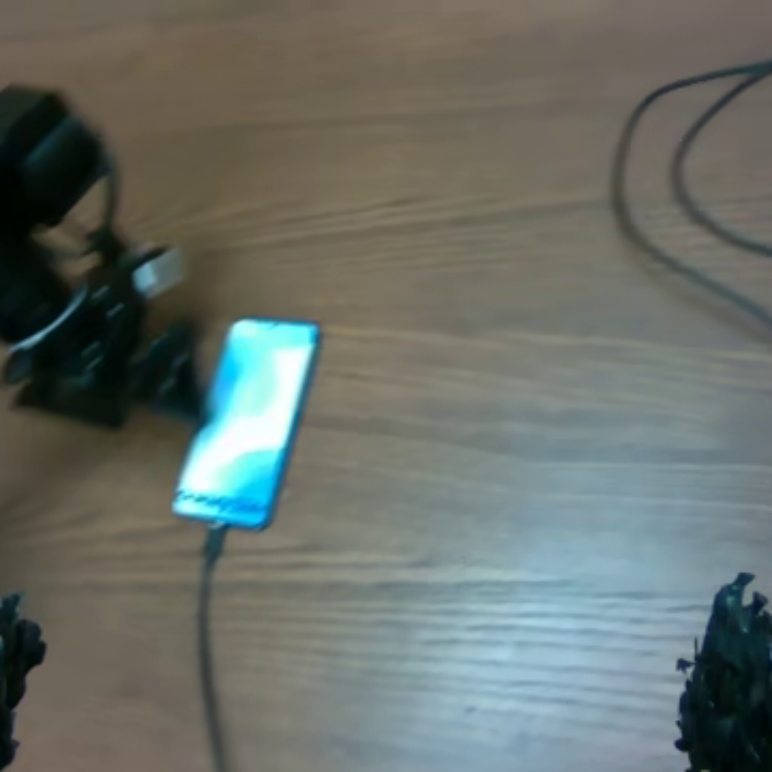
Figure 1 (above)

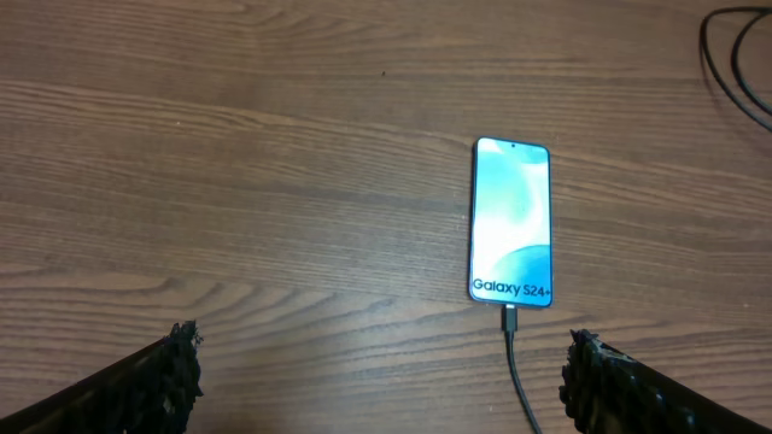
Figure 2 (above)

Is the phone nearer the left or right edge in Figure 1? Left
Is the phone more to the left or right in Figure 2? Right
